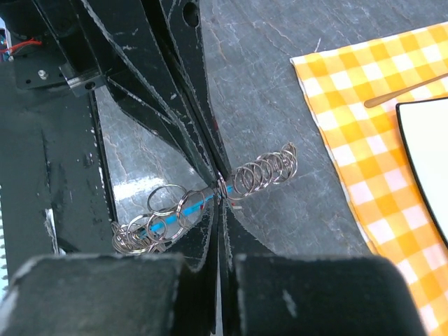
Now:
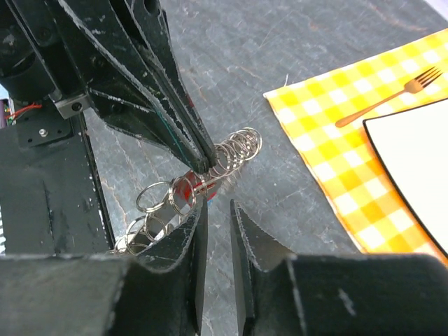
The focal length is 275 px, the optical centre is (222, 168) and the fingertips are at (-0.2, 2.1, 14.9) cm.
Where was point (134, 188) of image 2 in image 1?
[137, 148]
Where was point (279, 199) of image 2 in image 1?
[291, 179]
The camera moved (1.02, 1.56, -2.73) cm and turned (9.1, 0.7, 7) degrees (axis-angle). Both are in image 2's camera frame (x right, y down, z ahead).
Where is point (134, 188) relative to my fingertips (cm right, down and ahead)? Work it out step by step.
Match in image 1: (137, 148)
Lens distortion: small
With the camera's turn undone = (137, 148) rotated by (-9.1, -0.7, -7) degrees = (134, 202)
Shift in y = 202 − 188 = 14 px
Pixels from centre = 202 − 168 = 34 px
Depth = (focal length × move down − pixels from centre × move ahead) ÷ shift = (275 × 1.56 − 34 × (-2.73)) ÷ 14 = (429 − (-92.82)) ÷ 14 = 521.82 ÷ 14 = 37.3 cm
Right of the camera ≈ -12.1 cm
Down from the camera ≈ 2.7 cm
From the fingertips = (right, down, depth) − fingertips = (-12.1, 2.7, 37.3) − (-0.2, 2.1, 14.9) = (-11.9, 0.6, 22.4) cm
If I closed now, would that point be between the fingertips? no
